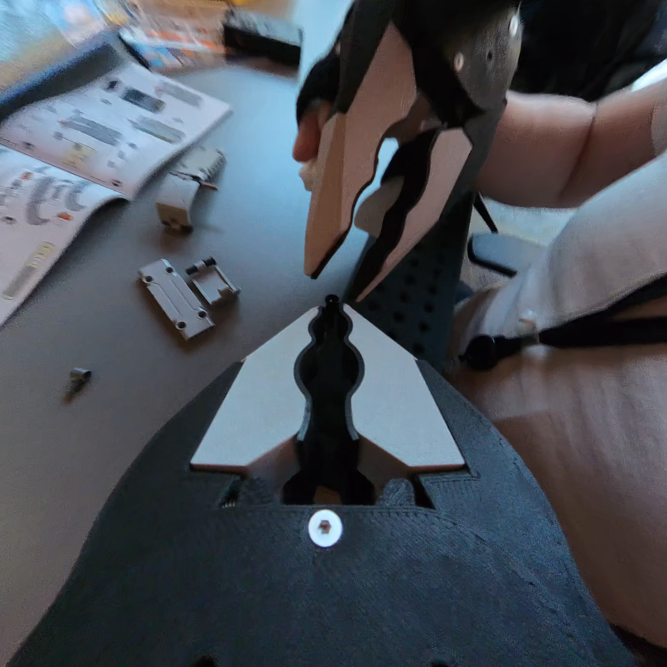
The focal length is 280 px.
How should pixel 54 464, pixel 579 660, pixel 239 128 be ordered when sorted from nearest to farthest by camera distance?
pixel 579 660
pixel 54 464
pixel 239 128

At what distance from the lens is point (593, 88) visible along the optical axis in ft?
2.84

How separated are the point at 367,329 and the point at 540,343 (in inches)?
6.62

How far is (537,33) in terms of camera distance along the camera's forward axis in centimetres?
75.0

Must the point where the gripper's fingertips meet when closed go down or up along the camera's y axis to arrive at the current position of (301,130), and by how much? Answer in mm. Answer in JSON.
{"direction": "up", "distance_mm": 93}

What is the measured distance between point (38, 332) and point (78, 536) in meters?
0.13

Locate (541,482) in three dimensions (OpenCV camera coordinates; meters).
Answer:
(0.140, 0.100, 0.188)

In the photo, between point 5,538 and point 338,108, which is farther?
point 5,538

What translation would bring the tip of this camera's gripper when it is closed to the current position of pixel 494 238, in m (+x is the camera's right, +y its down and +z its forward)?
(0.279, -0.150, 0.332)

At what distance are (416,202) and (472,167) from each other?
4.4 centimetres

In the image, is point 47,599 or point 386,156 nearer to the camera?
point 47,599

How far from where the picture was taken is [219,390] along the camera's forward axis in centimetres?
8.5

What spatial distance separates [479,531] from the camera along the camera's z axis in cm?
5.3

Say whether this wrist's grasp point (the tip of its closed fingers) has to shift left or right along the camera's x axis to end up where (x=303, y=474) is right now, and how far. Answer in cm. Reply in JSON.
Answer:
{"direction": "left", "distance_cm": 1.9}

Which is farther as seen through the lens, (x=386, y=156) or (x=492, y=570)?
(x=386, y=156)

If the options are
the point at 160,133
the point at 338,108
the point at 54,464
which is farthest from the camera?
the point at 160,133

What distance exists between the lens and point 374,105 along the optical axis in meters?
0.12

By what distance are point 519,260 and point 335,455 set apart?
0.47 m

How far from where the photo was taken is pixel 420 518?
51mm

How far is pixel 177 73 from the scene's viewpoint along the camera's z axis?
0.34 m

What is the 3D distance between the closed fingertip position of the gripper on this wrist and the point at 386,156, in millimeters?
306

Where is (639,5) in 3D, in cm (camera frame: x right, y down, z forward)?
(77.5, -83.1, 70.9)

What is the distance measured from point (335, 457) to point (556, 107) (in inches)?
15.11

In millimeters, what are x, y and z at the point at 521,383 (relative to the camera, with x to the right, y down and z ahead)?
(142, 37, 211)

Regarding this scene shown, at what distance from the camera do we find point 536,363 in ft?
0.68

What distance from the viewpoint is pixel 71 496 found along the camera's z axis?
16.0 centimetres

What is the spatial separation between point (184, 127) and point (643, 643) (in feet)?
1.76
